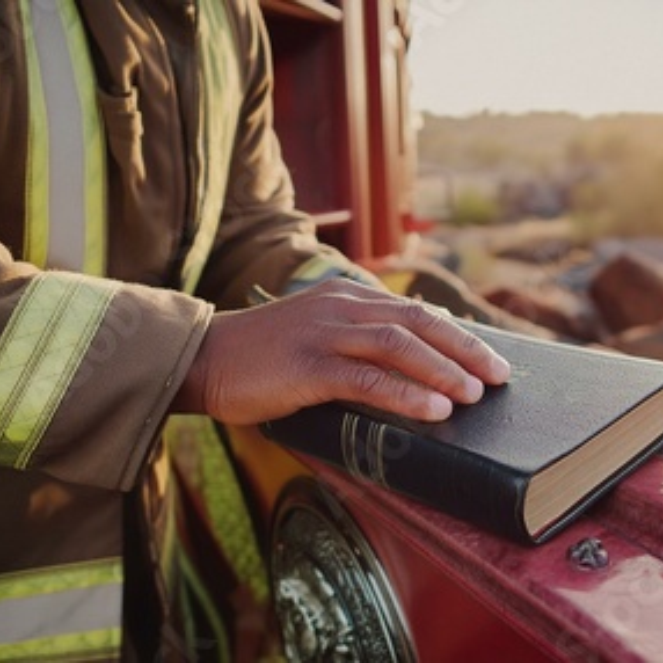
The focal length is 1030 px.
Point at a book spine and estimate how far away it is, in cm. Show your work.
Position in the image: (409, 464)
Edges: (270, 423), (520, 508)
Apparent size = sqrt((520 - 270)^2 + (508 - 423)^2) = 264 px
Physical size: about 14.6 cm
Distance from the camera = focal length * physical size / apparent size = 1030 * 14.6 / 264 = 57.0 cm
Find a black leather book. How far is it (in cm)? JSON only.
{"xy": [508, 439], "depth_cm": 55.1}
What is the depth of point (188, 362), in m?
0.59
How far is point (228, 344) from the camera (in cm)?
60.6
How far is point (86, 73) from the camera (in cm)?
73.9
